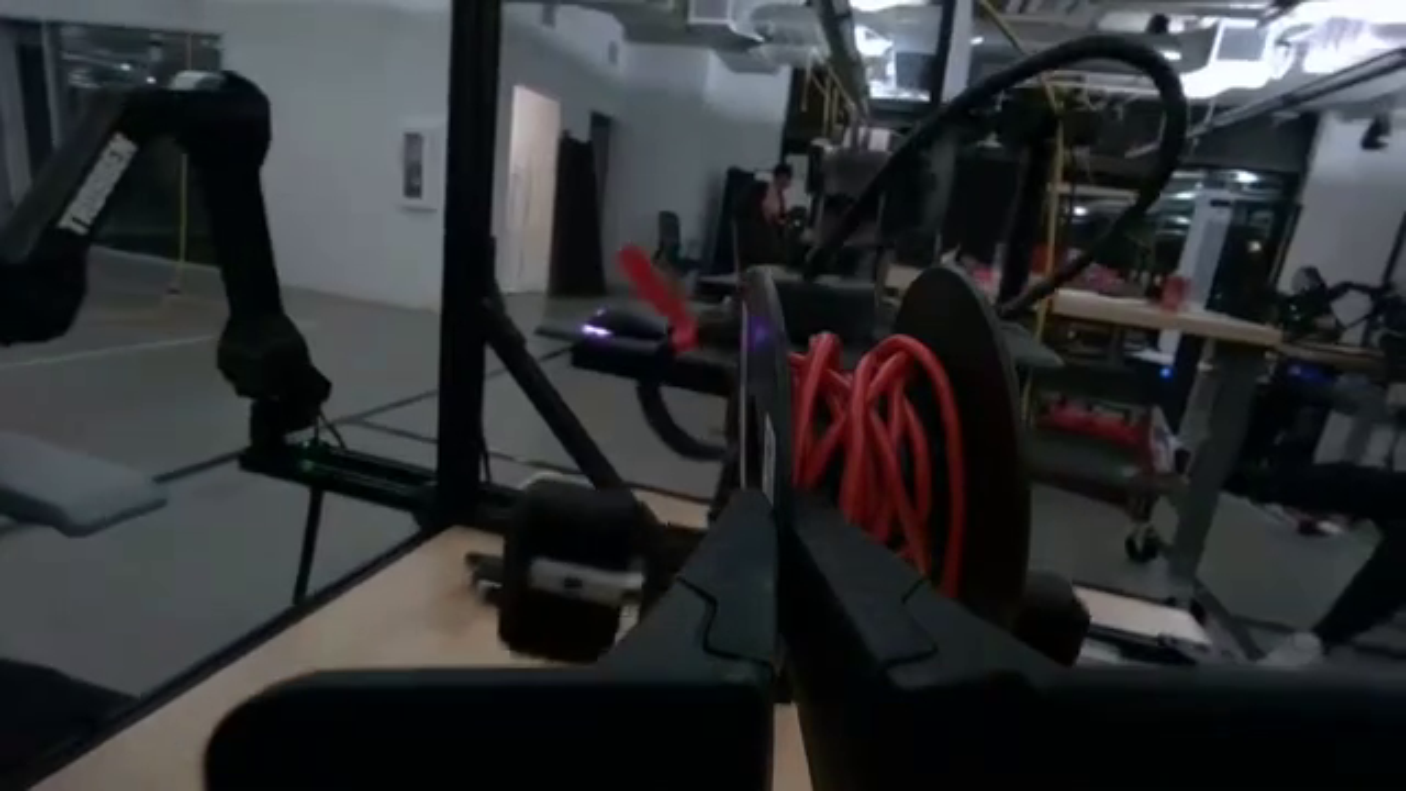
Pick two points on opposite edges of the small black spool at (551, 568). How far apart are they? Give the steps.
Actual size ~ 4.4 cm
Endpoints: (504, 562), (637, 581)
Size in the image = sqrt((637 - 504)**2 + (581 - 562)**2) = 134 px
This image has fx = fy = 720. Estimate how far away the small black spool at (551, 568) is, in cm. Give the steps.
Distance from the camera = focal length * actual size / size in the image = 720 * 4.4 / 134 = 23.6 cm
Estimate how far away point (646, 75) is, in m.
5.204
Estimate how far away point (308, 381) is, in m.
0.784
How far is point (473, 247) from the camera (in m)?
0.662
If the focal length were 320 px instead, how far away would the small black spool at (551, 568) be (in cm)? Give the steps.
Distance from the camera = focal length * actual size / size in the image = 320 * 4.4 / 134 = 10.5 cm
